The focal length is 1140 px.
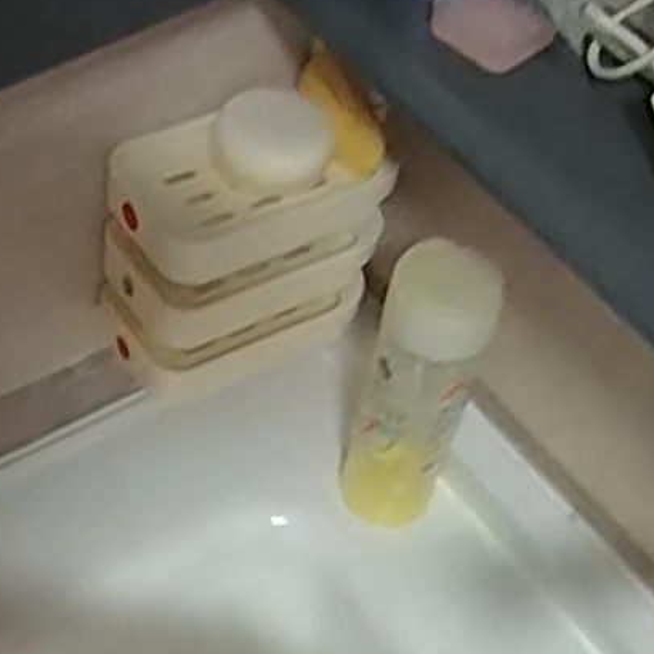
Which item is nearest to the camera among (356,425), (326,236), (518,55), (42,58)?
(42,58)

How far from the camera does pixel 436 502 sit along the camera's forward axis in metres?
0.73

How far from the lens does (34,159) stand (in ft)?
1.83

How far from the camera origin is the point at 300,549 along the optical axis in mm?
723

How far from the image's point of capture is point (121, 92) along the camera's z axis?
566 mm

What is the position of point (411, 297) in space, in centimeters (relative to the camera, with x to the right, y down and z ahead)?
(4.3, -1.5, 59.5)

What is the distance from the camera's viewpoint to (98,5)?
0.46 meters

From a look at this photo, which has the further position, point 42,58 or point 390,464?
point 390,464

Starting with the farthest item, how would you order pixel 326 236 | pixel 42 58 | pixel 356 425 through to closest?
pixel 356 425
pixel 326 236
pixel 42 58

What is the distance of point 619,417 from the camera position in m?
0.66

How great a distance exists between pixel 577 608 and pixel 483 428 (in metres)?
0.12

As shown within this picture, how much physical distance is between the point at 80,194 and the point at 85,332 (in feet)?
0.36

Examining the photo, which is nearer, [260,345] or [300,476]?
[260,345]

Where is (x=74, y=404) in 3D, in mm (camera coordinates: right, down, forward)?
(-163, 50, 726)

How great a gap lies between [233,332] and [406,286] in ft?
0.34

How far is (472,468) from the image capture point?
2.405 feet

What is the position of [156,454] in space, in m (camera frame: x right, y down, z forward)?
(-0.110, 0.083, 0.731)

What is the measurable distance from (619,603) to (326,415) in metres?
0.21

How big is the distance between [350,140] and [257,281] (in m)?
0.09

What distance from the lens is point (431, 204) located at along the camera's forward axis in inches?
25.60

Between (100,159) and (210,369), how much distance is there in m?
0.14

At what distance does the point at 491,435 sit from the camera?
0.73m
